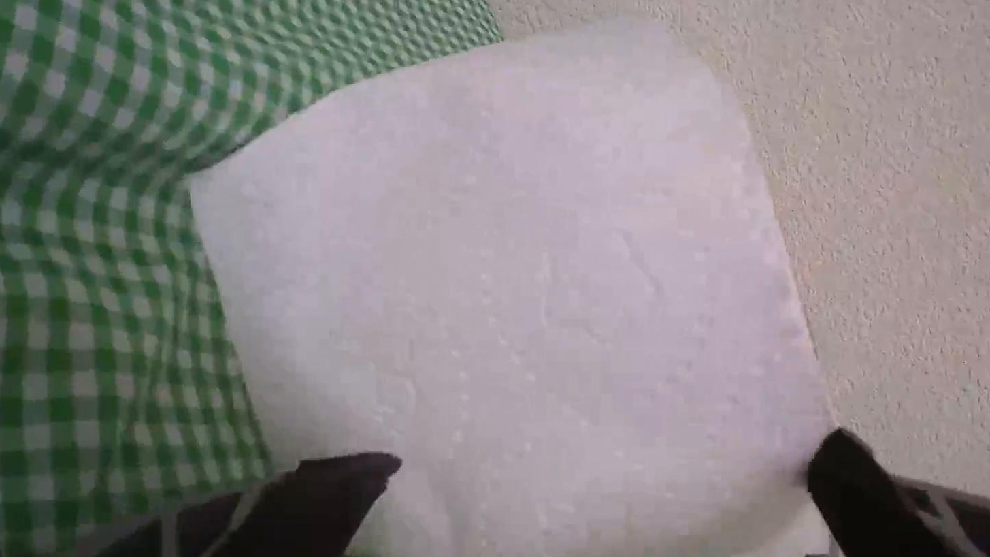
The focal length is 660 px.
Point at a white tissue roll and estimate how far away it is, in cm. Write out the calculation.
Location: (501, 266)
Edges: (252, 401), (785, 250)
Span in the image = √((785 − 252)² + (401 − 250)²) = 554 px
Physical span ≈ 9.8 cm
Depth = focal length × physical span ÷ span in the image = 660 × 9.8 ÷ 554 = 11.7 cm
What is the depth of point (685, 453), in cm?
11.6
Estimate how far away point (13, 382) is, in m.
0.07
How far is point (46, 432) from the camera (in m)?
0.07
